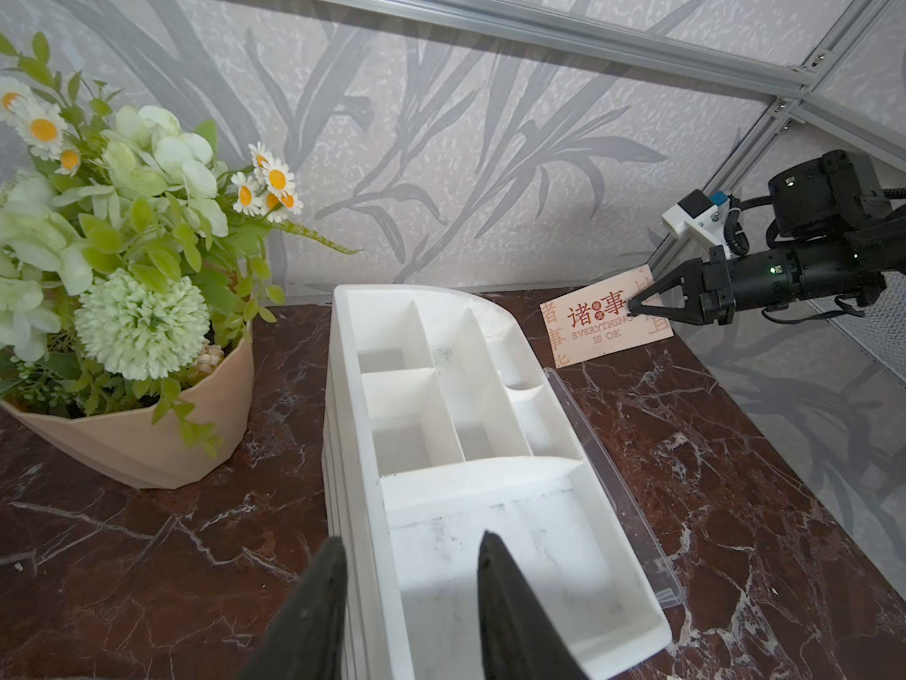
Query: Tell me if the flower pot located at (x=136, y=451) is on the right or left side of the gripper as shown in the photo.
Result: Left
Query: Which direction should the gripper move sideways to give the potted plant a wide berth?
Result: Right
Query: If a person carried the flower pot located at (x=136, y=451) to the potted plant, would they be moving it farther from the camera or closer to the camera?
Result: Closer
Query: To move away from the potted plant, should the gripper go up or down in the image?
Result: Down
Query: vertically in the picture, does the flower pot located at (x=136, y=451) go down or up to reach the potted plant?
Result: Up
